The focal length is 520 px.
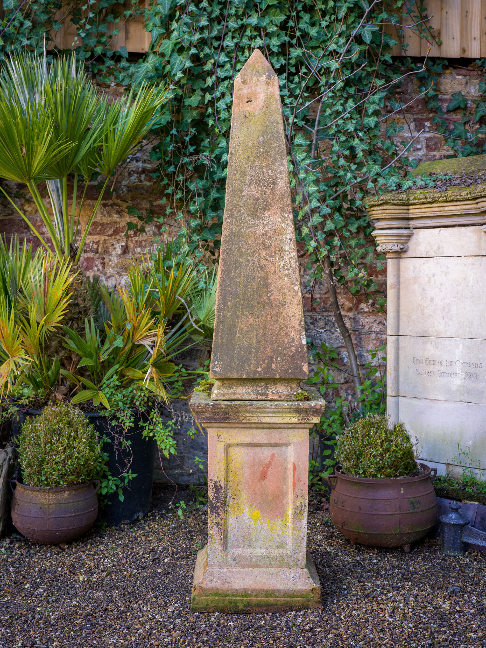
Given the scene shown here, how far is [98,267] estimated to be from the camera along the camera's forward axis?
4.53 metres

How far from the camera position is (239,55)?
411cm

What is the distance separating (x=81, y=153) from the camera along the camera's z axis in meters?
3.67

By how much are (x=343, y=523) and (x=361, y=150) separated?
111 inches

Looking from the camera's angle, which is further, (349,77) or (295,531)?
(349,77)

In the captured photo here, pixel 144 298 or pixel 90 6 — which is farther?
pixel 90 6

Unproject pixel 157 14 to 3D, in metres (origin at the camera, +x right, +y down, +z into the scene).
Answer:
(-0.67, -2.42, 4.09)

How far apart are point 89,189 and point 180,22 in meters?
1.50

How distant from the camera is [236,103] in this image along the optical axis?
2.46 meters

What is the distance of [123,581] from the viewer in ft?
9.32

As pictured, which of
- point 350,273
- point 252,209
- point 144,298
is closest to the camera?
point 252,209

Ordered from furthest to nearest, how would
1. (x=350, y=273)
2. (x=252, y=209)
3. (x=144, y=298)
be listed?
(x=350, y=273) > (x=144, y=298) > (x=252, y=209)

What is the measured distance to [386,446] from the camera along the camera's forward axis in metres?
3.11

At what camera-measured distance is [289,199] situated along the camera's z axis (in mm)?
2428

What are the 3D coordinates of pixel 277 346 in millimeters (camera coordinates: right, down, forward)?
(157, 102, 2389)

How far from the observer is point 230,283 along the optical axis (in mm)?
2400

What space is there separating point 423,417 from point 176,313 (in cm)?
200

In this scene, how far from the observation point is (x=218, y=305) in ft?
7.89

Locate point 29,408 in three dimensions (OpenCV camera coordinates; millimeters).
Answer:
(-1488, 586, 3648)

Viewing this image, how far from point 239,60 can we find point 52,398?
9.57 ft

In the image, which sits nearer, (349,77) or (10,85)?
(10,85)

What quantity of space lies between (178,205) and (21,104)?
4.54 feet

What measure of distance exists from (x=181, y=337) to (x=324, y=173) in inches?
71.3
